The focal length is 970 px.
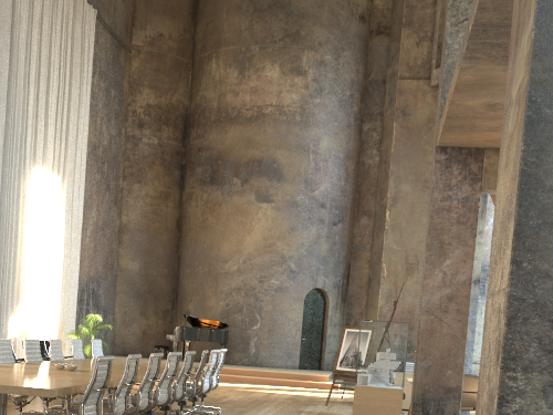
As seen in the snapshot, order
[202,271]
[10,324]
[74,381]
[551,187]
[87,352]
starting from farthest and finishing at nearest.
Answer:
[202,271] → [87,352] → [10,324] → [74,381] → [551,187]

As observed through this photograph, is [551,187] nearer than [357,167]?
Yes

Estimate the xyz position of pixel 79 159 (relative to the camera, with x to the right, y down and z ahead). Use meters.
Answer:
(-4.65, -1.13, 23.23)

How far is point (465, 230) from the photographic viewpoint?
13101 millimetres

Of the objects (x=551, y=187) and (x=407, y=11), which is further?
(x=407, y=11)

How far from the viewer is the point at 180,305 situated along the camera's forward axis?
28.2 metres

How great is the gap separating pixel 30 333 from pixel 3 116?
459cm

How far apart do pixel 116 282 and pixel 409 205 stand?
10429 millimetres

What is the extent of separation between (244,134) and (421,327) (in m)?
15.1

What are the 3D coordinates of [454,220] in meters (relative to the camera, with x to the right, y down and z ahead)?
(2.29, 0.20, 13.14)

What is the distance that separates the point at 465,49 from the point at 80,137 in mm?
15526

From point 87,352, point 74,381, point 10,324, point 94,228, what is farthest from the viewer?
point 94,228

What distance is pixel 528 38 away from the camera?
5.74m

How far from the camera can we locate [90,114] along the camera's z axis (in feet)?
80.7

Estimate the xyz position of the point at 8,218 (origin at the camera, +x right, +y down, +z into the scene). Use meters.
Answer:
(-5.23, 0.17, 18.93)

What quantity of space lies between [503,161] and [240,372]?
1870 centimetres

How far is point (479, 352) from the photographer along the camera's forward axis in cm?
2599

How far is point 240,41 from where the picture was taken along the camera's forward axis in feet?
91.4

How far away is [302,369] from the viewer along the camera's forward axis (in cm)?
2706

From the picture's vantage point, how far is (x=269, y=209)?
1065 inches

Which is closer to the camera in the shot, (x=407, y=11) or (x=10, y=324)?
(x=10, y=324)

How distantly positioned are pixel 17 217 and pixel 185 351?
27.0 feet

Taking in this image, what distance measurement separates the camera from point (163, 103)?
94.0 ft
